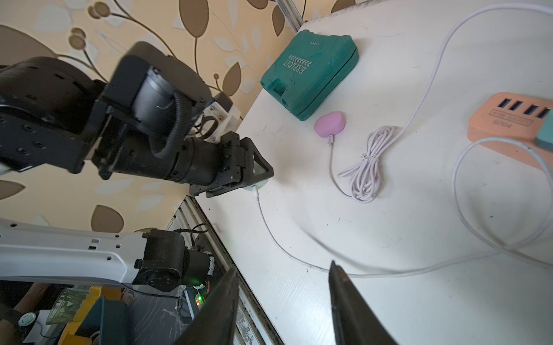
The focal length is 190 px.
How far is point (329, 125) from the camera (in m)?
0.376
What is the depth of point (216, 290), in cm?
7.7
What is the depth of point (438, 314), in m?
0.197
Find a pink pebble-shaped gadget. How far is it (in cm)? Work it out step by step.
Position in the image: (331, 122)
Endpoints: (325, 114), (334, 134)
Size in pixels = √((334 − 325)² + (134 − 114)²) = 22 px
Real size ≈ 4.3 cm
Depth = focal length × real size ÷ size in pixels = 190 × 4.3 ÷ 22 = 37.1 cm
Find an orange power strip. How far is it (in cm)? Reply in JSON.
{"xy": [502, 115], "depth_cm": 20.7}
